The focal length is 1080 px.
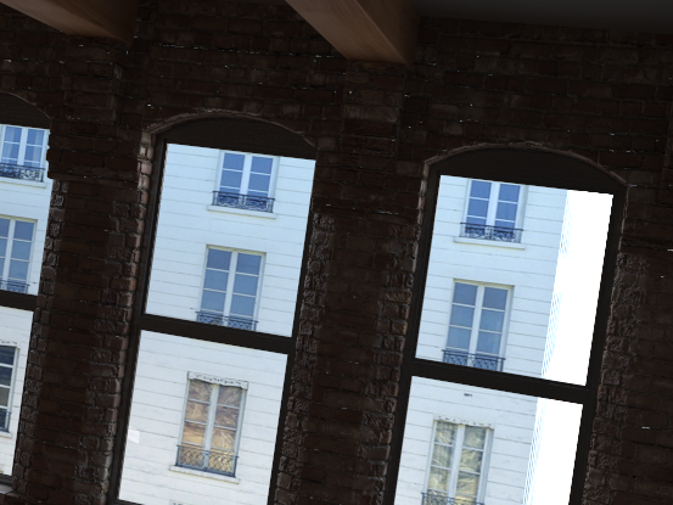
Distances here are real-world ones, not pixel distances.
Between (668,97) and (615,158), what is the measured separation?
0.35 meters

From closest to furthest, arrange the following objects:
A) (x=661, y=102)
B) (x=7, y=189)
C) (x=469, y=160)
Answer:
(x=661, y=102) → (x=469, y=160) → (x=7, y=189)

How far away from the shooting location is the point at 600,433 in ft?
16.6

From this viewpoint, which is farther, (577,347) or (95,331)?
(95,331)

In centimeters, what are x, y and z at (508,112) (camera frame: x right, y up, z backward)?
(80, 65, -510)

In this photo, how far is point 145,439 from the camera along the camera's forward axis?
5683 millimetres

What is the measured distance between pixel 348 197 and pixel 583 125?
1.14 meters

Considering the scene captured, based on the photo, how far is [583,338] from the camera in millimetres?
5233

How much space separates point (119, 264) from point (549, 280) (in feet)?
7.18

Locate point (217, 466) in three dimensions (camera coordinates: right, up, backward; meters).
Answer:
(-0.62, -1.12, -5.59)

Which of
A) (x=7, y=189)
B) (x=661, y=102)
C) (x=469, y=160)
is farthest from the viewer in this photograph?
(x=7, y=189)

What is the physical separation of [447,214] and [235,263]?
1.13 metres

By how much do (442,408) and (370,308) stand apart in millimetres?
615

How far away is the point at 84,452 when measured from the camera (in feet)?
18.4

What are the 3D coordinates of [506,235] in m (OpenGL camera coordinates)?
(0.83, 0.08, -5.32)

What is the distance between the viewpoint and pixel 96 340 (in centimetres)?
558

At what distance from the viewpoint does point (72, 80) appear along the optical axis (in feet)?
17.7

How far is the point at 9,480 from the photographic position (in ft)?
19.2

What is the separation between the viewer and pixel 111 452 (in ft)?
18.6

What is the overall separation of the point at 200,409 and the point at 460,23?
236 centimetres

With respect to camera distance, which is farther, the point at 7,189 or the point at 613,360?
the point at 7,189

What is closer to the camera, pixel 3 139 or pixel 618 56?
pixel 618 56

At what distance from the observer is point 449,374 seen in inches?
210
